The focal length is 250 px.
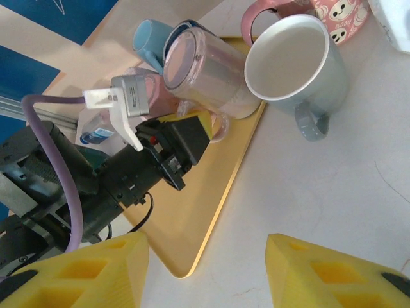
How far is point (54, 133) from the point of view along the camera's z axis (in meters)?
0.210

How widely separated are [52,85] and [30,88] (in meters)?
0.074

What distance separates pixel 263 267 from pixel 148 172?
0.178m

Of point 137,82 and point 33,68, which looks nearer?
point 137,82

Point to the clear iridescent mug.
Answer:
(207,74)

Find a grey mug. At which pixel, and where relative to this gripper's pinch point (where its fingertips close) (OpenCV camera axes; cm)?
(295, 70), offset (8.2, -11.0, 13.4)

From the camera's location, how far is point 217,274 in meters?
0.346

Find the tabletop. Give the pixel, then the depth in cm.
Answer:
[333,179], 27.0 cm

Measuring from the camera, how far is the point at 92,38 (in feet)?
1.833

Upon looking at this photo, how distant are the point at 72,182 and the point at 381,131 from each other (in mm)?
291

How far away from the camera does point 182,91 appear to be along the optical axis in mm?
298

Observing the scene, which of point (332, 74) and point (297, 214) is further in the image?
point (297, 214)

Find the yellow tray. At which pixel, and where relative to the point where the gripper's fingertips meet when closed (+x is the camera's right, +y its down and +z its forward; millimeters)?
(217, 211), offset (17, 47, 262)

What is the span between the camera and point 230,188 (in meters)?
0.360

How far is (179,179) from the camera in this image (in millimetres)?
275

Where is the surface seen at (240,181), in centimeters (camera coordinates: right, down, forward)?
(5.1, 3.8, 35.1)

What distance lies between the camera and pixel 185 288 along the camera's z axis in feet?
1.242

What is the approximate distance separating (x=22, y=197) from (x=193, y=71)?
0.203m

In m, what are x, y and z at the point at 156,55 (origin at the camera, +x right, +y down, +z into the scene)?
(-0.078, -0.163, 0.416)

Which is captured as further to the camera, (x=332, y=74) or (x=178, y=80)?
(x=178, y=80)

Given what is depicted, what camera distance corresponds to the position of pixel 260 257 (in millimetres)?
307
